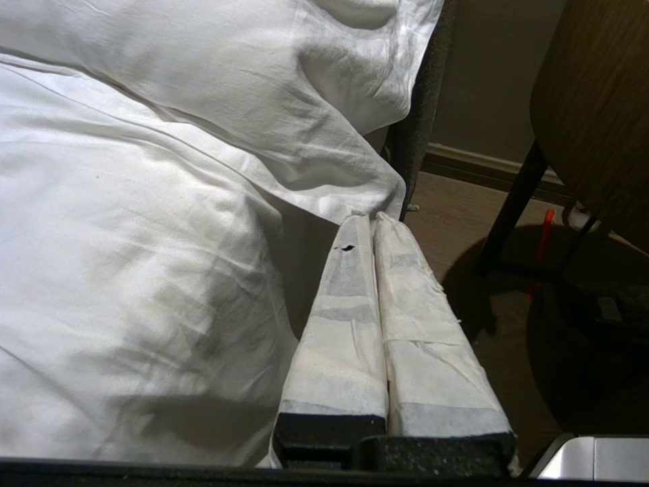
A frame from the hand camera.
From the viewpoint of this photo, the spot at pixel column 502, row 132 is 97 cm away.
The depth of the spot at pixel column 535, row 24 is 76 cm.
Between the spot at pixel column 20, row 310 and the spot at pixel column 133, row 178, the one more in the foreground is the spot at pixel column 20, row 310.
